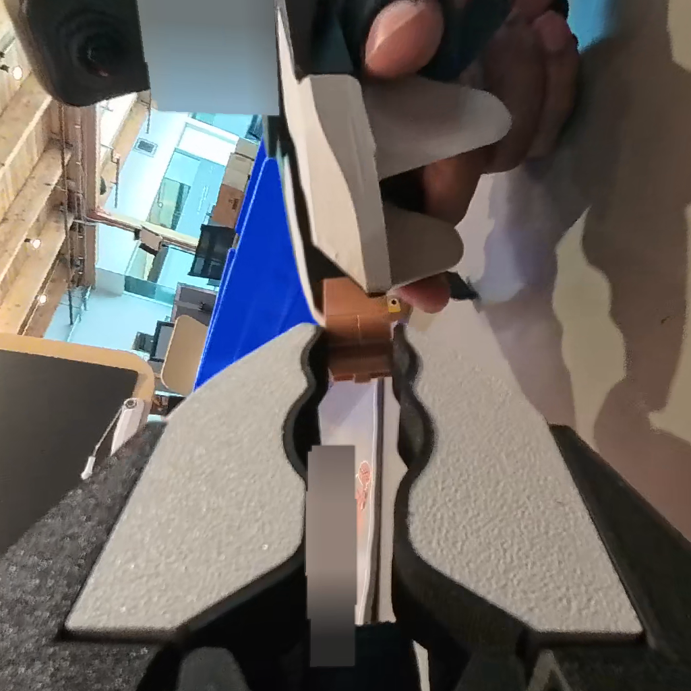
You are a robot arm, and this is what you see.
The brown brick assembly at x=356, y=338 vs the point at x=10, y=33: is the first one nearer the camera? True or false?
true
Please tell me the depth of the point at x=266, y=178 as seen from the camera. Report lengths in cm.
31.9
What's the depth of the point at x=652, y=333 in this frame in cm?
14.3
